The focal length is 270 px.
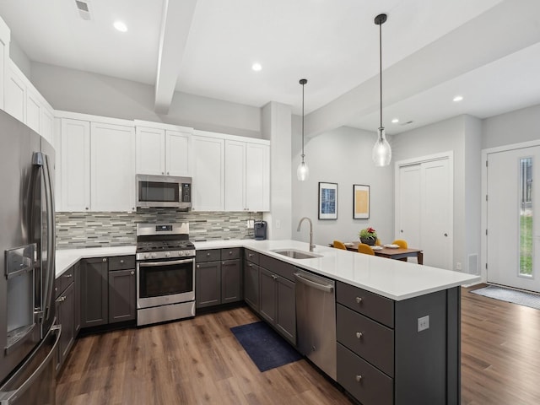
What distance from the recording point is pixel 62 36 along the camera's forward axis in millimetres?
2826

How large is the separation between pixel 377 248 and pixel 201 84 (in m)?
3.68

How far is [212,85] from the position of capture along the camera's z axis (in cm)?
394

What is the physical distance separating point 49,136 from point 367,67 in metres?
3.76

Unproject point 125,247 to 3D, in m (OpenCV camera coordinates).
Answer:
(-1.86, 0.58, 3.54)

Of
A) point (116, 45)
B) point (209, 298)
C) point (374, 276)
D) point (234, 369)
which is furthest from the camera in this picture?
point (209, 298)

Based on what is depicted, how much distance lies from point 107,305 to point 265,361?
74.4 inches

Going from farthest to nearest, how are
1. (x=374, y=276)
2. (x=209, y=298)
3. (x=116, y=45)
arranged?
1. (x=209, y=298)
2. (x=116, y=45)
3. (x=374, y=276)

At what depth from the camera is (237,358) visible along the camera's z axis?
2568mm

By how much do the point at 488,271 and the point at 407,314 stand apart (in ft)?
15.8

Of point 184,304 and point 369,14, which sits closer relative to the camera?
point 369,14

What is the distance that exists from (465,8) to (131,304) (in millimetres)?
4414

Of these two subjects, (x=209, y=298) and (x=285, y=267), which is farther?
(x=209, y=298)

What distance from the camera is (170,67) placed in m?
2.83

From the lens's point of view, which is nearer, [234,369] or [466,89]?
[234,369]

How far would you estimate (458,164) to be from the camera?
508cm

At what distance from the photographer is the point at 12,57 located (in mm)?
2785

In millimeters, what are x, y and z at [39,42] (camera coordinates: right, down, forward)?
(-2451, -1698, 2920)

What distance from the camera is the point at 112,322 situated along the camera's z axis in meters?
3.11

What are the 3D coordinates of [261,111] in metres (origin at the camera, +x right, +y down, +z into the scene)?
(-0.15, -1.58, 4.79)

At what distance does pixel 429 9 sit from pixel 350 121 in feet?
6.47

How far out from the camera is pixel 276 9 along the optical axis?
2.43m

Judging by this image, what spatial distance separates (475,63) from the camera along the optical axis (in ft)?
8.27
